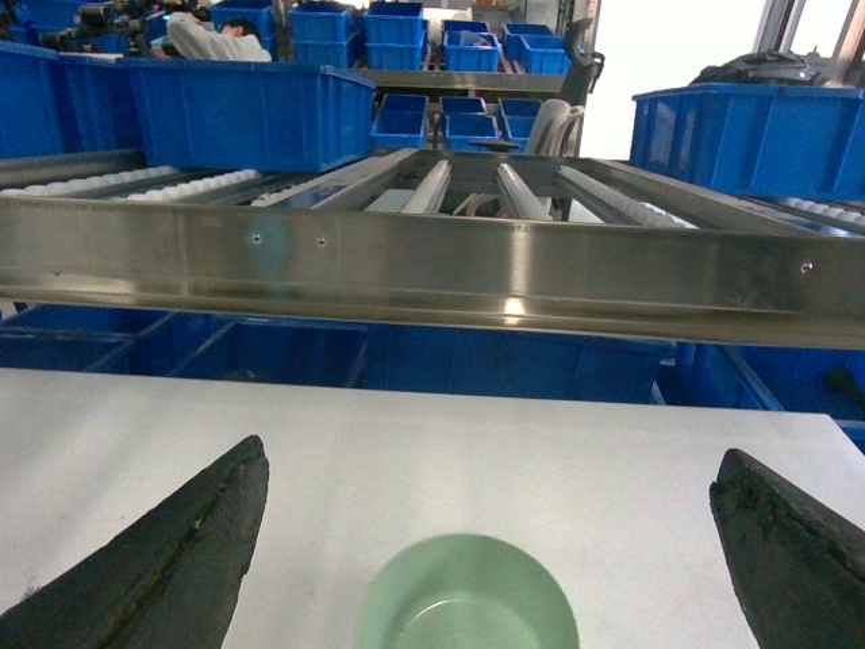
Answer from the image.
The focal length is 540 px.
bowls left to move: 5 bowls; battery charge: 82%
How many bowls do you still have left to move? 5 bowls
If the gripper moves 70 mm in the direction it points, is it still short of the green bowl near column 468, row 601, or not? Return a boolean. true
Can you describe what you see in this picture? A round green bowl sits on a white table between two dark gripper fingers, with a metal roller conveyor and many blue bins behind it.
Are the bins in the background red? No, they are blue.
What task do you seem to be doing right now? I seem to be reaching for a green bowl on a white table.
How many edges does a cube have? 12 edges
